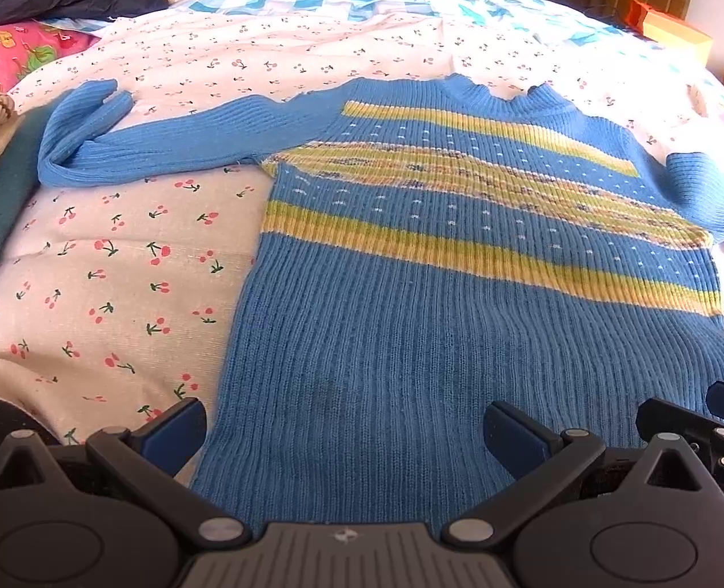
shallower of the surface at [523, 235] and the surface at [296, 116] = The surface at [523, 235].
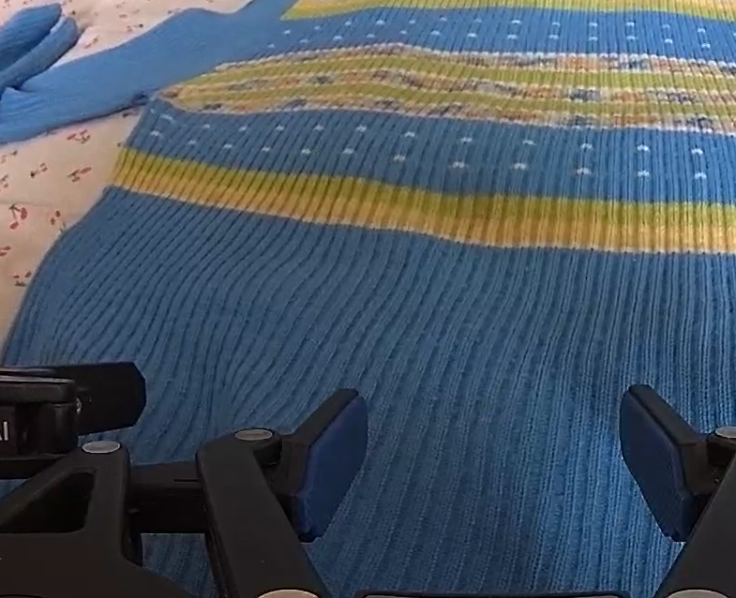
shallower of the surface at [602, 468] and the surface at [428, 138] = The surface at [602, 468].
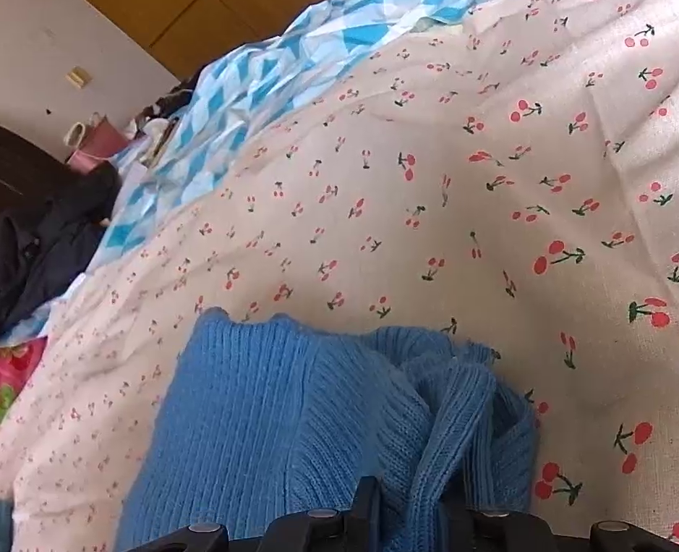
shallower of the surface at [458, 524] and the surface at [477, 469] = The surface at [458, 524].
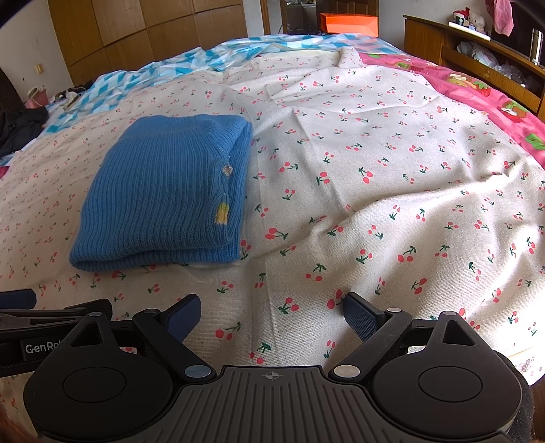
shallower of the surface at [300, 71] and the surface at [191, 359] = The surface at [191, 359].
